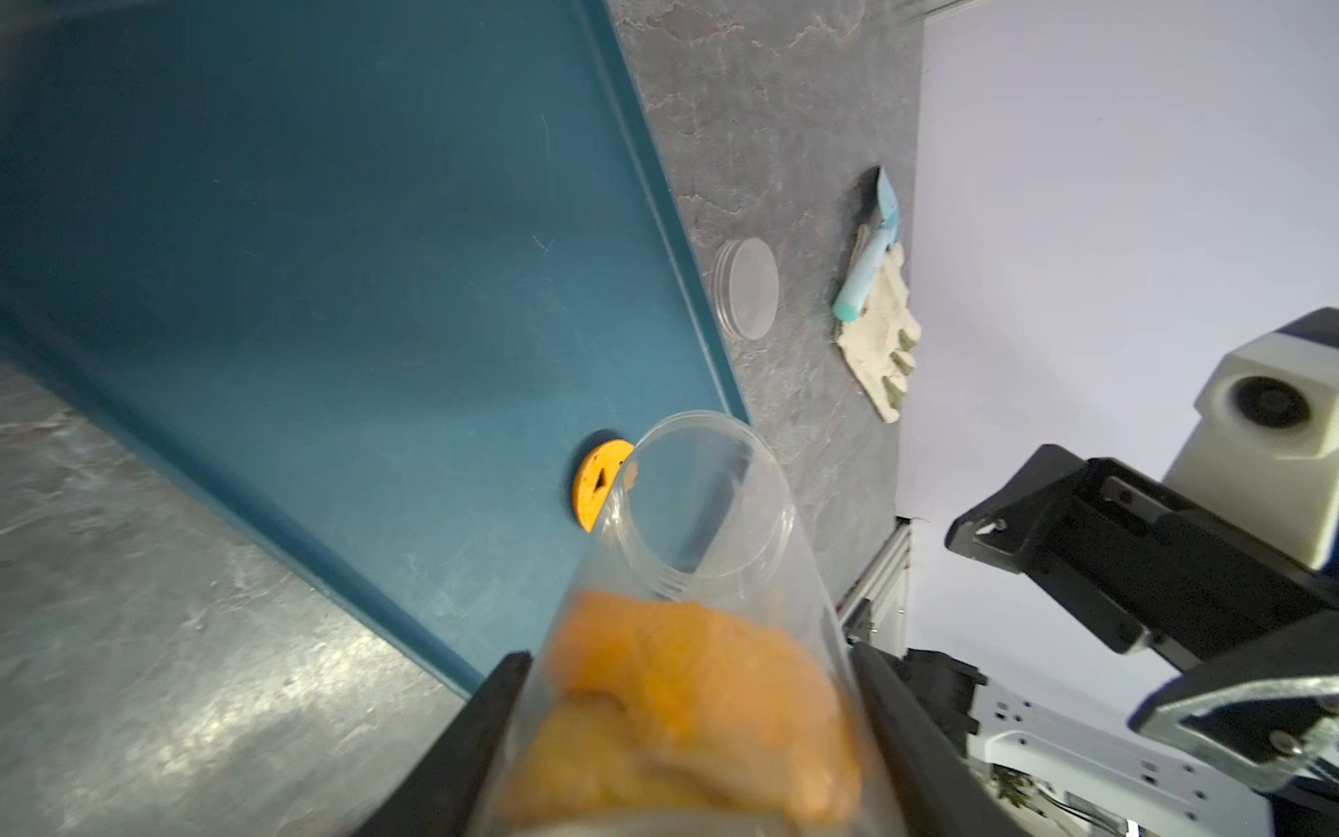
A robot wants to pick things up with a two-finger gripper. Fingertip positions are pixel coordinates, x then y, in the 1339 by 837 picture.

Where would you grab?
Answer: [[308, 638], [377, 567]]

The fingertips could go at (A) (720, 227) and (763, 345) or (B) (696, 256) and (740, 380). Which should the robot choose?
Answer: A

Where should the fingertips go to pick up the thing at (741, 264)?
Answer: [[742, 222], [744, 356]]

